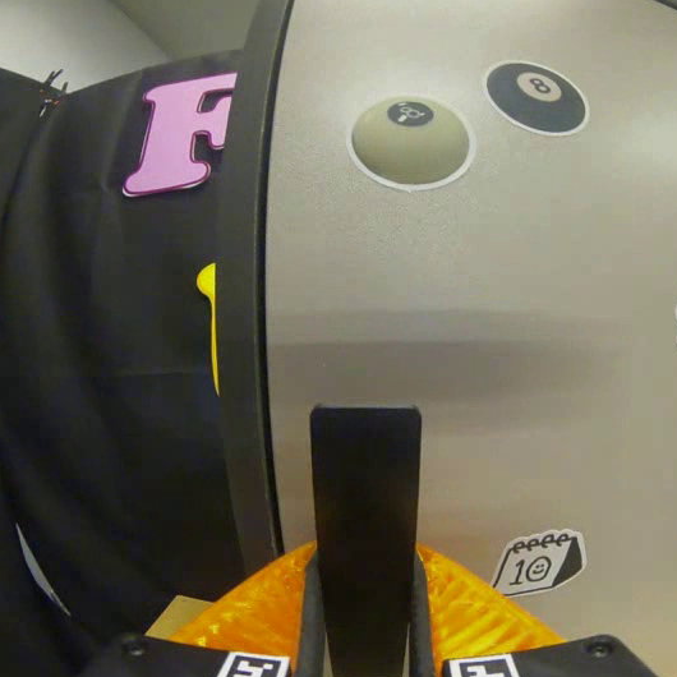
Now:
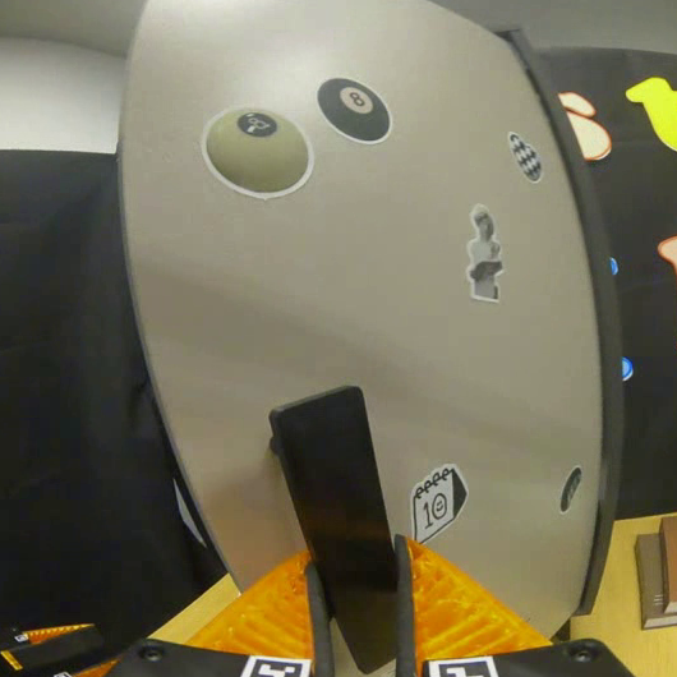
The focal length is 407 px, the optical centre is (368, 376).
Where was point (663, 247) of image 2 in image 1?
hidden
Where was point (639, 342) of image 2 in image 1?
hidden
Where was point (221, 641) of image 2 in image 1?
on the gripper
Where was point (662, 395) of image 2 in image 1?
hidden
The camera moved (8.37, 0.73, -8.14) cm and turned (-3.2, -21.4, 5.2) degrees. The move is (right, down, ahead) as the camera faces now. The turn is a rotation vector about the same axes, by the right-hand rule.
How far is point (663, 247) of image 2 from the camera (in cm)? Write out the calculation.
Same point in image 1: hidden, so can't triangulate
Estimated depth: about 61.1 cm
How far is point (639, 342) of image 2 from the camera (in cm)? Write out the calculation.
Same point in image 1: hidden, so can't triangulate
Estimated depth: about 69.1 cm
